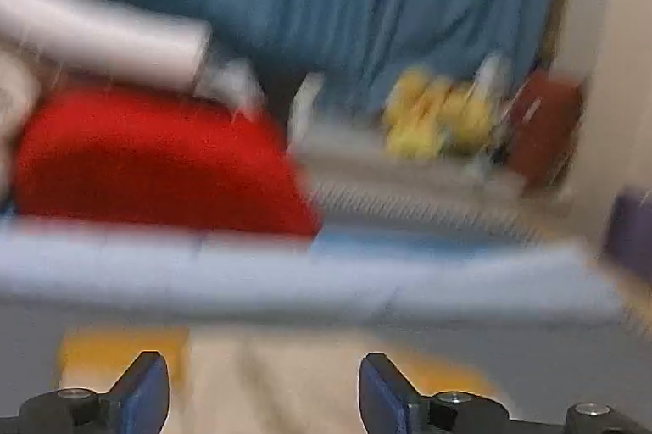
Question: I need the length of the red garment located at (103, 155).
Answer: 21.3 in.

